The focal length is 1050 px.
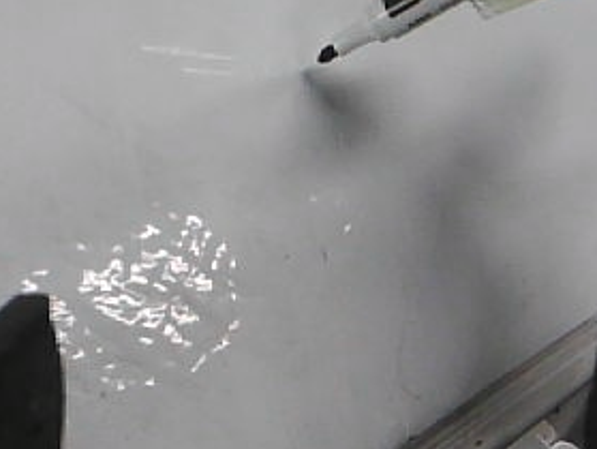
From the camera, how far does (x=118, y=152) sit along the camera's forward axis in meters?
0.270

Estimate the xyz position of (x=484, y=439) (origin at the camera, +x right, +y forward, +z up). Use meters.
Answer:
(0.061, 0.359, -0.070)

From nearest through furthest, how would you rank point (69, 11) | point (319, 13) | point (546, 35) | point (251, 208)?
point (69, 11) < point (251, 208) < point (319, 13) < point (546, 35)

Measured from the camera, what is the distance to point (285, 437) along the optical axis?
0.300m

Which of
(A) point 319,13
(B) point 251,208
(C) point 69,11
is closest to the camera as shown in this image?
(C) point 69,11

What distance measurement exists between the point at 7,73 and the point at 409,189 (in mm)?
146

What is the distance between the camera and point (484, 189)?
1.242 ft

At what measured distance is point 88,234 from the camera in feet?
0.862

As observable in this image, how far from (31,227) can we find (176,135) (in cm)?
4.9

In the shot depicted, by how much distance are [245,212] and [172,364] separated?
4.7 cm

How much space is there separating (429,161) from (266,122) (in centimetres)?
7.4

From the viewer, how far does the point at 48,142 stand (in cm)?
25.7

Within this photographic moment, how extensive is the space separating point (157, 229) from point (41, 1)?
6.5cm

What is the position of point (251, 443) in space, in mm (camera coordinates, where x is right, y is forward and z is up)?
(-12, 291, -57)

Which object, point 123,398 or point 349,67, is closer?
point 123,398

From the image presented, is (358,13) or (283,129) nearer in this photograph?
(283,129)

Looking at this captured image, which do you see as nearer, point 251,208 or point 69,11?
point 69,11

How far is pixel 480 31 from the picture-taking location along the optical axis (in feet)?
1.285

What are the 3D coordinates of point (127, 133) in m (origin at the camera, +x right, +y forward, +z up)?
(-0.044, 0.273, 0.023)

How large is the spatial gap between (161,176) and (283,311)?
2.14 inches

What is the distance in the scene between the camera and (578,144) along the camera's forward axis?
0.430 meters

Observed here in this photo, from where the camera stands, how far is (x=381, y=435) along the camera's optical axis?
32.9 centimetres

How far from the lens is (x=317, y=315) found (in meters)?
0.313
